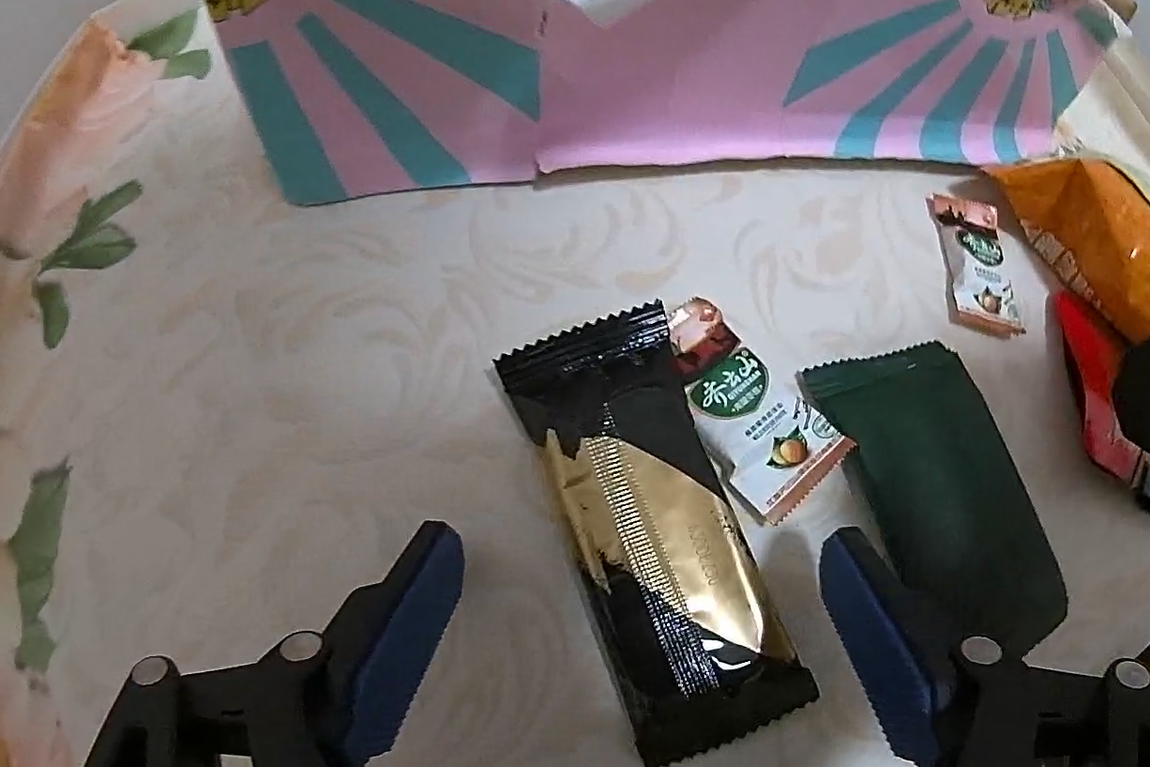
Prompt: If I drag the dark green packet at (x=932, y=466) straight away from the black-and-gold foil snack bar, which way does it move in the image, left or right?
Response: Right.

Prompt: With x increasing to the right across the image, is the x-coordinate of the dark green packet at (x=932, y=466) less than that of the black-and-gold foil snack bar?
Response: No.

Prompt: Tearing strips off a print of this image starting at its top, which of the black-and-gold foil snack bar or the dark green packet at (x=932, y=466) is torn away first?
Response: The dark green packet.

Prompt: If you spun the picture half a turn, which of the small snack packet at (x=771, y=445) or the black-and-gold foil snack bar would sit higher in the frame?
Response: The black-and-gold foil snack bar.

